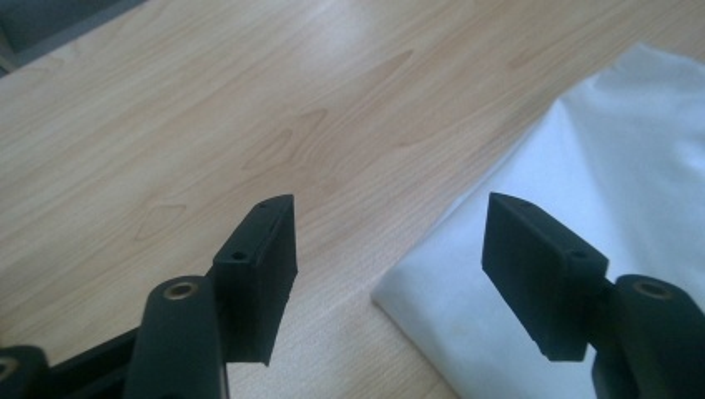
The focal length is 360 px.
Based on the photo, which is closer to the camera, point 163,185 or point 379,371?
point 379,371

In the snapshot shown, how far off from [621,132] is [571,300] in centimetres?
17.4

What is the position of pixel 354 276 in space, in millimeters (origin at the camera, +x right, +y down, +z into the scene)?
(1, 38, 177)

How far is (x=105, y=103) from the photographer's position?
24.1cm

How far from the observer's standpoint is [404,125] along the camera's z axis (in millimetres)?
212

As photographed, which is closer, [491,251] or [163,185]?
[491,251]

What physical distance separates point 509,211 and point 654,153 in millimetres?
158

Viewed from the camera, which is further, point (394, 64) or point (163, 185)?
point (394, 64)

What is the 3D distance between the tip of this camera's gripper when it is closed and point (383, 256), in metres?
0.069

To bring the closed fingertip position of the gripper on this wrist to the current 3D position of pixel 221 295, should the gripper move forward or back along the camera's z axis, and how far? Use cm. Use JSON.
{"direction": "back", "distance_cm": 4.2}

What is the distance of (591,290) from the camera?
70 millimetres

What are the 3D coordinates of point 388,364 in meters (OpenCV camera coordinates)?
(0.015, 0.073, 0.158)

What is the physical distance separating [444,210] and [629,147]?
0.107m

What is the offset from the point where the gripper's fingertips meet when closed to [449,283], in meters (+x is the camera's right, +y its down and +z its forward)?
(0.036, 0.032, 0.057)

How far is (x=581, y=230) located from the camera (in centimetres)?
17.6

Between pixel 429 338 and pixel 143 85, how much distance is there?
0.242 meters

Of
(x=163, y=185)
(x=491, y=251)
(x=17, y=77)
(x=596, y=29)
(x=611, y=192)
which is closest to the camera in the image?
(x=491, y=251)

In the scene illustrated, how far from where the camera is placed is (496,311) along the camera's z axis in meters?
0.164

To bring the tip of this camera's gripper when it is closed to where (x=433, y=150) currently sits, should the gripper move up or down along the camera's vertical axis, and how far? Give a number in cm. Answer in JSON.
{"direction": "up", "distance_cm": 3.5}

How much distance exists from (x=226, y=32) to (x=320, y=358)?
9.10 inches

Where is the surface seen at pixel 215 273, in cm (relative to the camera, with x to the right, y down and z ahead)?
(-2.7, 1.5, 7.1)

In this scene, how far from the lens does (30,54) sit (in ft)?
3.855

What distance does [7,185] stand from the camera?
0.219 meters

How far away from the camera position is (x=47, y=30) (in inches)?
48.08

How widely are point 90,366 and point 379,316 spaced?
0.404 feet

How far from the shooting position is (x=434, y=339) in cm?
16.1

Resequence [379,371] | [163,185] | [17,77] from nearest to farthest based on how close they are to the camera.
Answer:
[379,371] < [163,185] < [17,77]
